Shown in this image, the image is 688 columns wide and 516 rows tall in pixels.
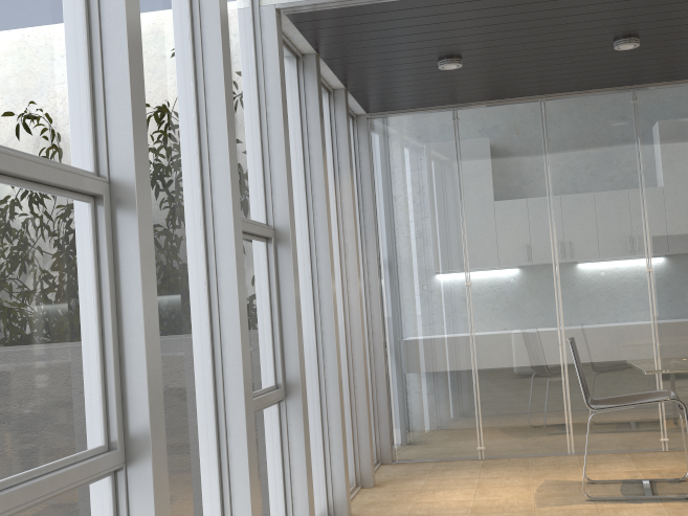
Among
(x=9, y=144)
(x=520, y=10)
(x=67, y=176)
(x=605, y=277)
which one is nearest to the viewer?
(x=9, y=144)

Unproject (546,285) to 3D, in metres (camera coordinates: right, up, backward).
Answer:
(1.52, -0.20, -6.95)

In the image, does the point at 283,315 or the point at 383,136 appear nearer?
the point at 283,315

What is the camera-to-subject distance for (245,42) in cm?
439

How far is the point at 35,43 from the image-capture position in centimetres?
241

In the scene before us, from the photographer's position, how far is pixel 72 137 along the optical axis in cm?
257

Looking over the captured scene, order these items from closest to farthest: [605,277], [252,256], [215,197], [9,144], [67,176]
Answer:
[9,144] → [67,176] → [215,197] → [252,256] → [605,277]

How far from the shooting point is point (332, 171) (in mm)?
6273

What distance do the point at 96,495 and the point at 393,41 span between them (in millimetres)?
3459

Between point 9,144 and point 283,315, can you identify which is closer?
point 9,144

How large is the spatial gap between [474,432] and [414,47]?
9.91ft

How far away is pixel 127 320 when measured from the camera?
2.67 metres

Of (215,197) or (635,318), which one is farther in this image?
(635,318)

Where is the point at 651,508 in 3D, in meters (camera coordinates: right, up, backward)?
(1.67, -1.36, -5.00)

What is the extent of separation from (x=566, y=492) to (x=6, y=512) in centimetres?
418

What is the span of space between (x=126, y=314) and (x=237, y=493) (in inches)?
45.2

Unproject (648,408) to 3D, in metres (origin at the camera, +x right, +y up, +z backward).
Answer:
(2.23, -1.10, -6.74)

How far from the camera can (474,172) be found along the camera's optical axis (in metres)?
7.05

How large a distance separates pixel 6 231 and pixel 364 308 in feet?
16.5

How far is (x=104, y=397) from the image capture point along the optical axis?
2.62 metres

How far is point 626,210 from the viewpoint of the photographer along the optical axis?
6830mm

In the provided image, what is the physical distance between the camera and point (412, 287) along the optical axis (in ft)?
23.4

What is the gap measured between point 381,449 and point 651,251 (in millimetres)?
2508
